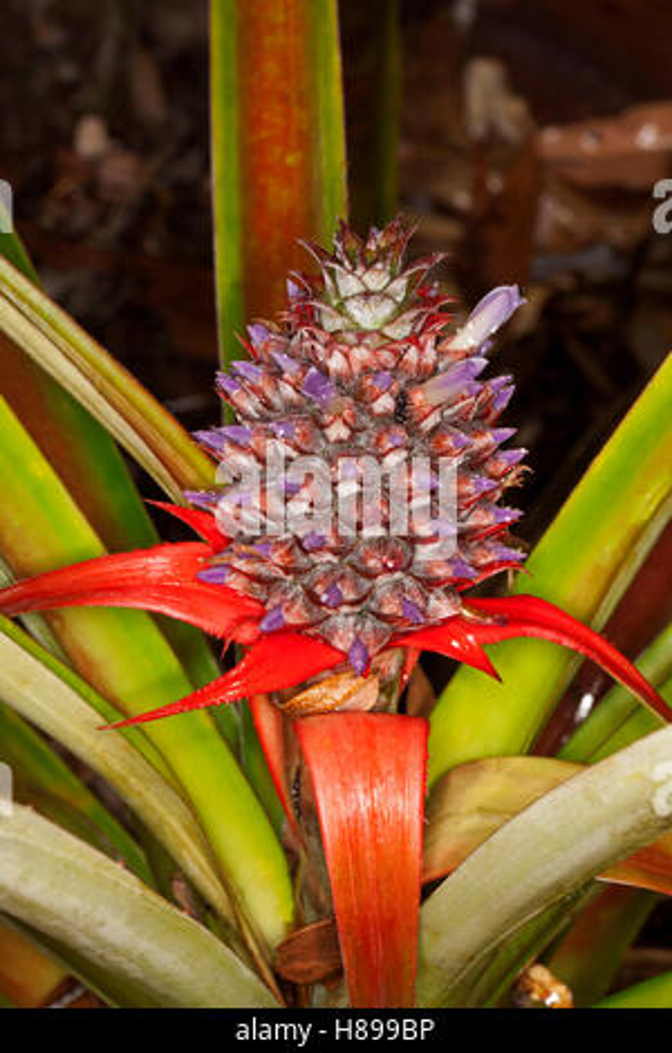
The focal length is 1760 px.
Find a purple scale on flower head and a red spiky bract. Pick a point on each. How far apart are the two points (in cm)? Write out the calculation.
Purple scale on flower head: at (487, 317), depth ≈ 38.0 cm
Red spiky bract: at (372, 843), depth ≈ 36.2 cm
Offset across the image ≈ 11.3 cm
Depth offset = 38.0 - 36.2 = 1.8 cm
Distance = √(offset across the image² + depth offset²) = √(11.3² + 1.8²) = 11.4 cm
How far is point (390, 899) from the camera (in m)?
0.36
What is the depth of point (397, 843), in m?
0.36
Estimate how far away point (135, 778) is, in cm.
41.0
